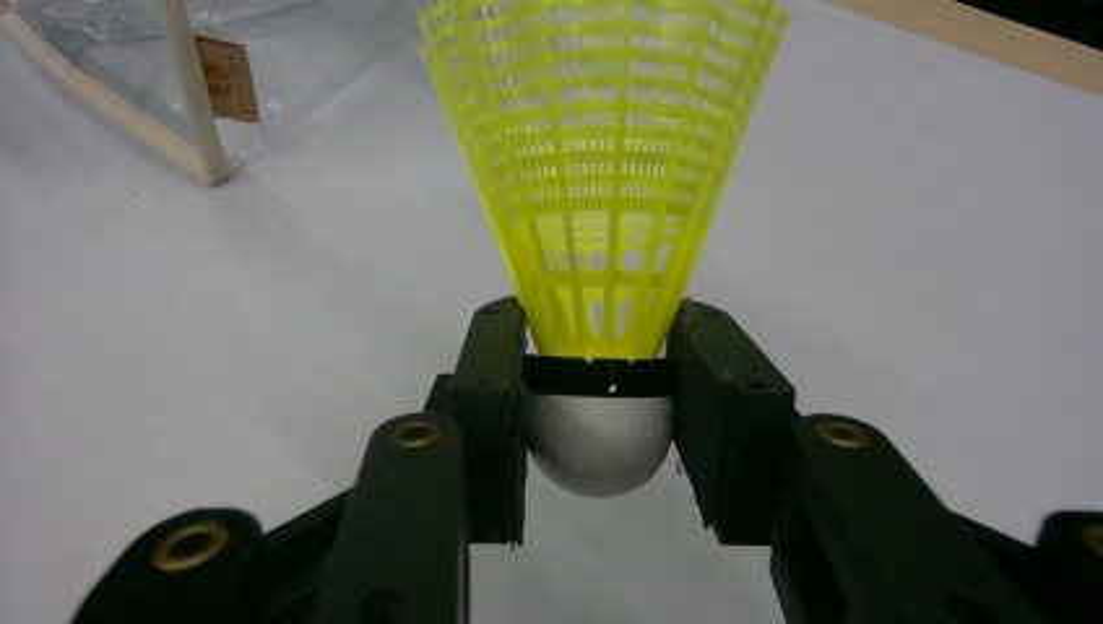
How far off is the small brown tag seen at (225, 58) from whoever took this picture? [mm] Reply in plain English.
Close to 211 millimetres.
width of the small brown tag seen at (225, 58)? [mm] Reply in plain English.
Roughly 19 millimetres.
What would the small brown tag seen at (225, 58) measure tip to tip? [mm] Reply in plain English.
It measures roughly 30 millimetres.
